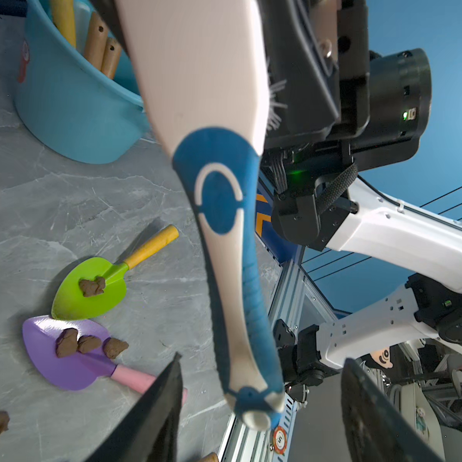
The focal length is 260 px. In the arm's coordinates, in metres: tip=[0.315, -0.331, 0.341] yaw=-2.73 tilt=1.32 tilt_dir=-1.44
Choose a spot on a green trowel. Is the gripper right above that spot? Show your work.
Green trowel: pixel (79, 308)
Where the gripper would land: (264, 373)
Error right in the image ~ -0.006 m
Error up in the image ~ 0.123 m
Image right, in the arm's axes = (cos(yaw), sin(yaw)) = (cos(-2.73), sin(-2.73)) = (-0.916, -0.400)
Image up, in the arm's axes = (-sin(yaw), cos(yaw)) = (0.400, -0.916)
Move = error right * image right + error up * image up = -0.006 * (-0.916, -0.400) + 0.123 * (0.400, -0.916) = (0.055, -0.110) m
Target = tip + move = (0.315, -0.331) + (0.055, -0.110) = (0.370, -0.441) m
Distance to move = sqrt(0.055**2 + (-0.110)**2) = 0.123 m
Lined up (within 0.02 m)? 0.123 >= 0.02, so no
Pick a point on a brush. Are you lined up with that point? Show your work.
Brush: pixel (223, 191)
Where the gripper would land: (264, 373)
Error right in the image ~ -0.051 m
Error up in the image ~ 0.029 m
Image right, in the arm's axes = (cos(yaw), sin(yaw)) = (cos(-2.73), sin(-2.73)) = (-0.916, -0.400)
Image up, in the arm's axes = (-sin(yaw), cos(yaw)) = (0.400, -0.916)
Move = error right * image right + error up * image up = -0.051 * (-0.916, -0.400) + 0.029 * (0.400, -0.916) = (0.058, -0.006) m
Target = tip + move = (0.315, -0.331) + (0.058, -0.006) = (0.373, -0.337) m
Distance to move = sqrt(0.058**2 + (-0.006)**2) = 0.058 m
Lined up (within 0.02 m)? 0.058 >= 0.02, so no
